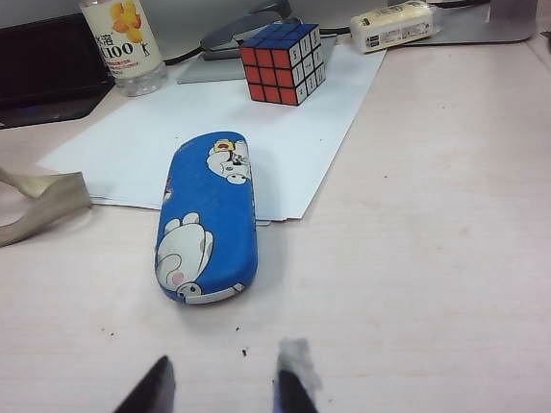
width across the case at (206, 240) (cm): 6
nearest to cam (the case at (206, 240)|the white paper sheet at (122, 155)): case
